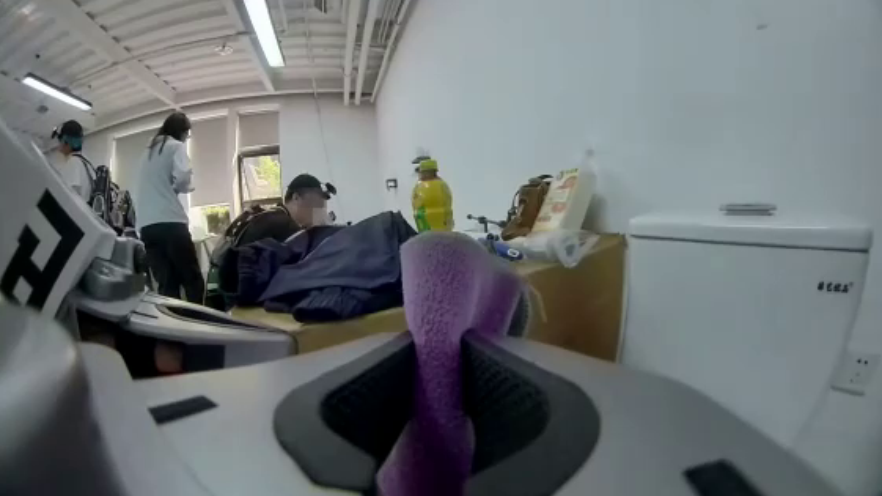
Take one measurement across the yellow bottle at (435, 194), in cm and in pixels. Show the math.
Actual size ≈ 6.3 cm
Endpoints: (411, 196), (451, 193)
Apparent size = sqrt((451 - 411)^2 + (196 - 193)^2) = 40 px
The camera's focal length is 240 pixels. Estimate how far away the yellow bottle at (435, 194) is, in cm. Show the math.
Distance = focal length * actual size / apparent size = 240 * 6.3 / 40 = 37.8 cm
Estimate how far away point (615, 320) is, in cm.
50.6
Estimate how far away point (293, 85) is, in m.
2.839
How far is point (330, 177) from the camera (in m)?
3.209
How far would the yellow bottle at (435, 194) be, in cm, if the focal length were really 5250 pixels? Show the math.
Distance = focal length * actual size / apparent size = 5250 * 6.3 / 40 = 826.9 cm
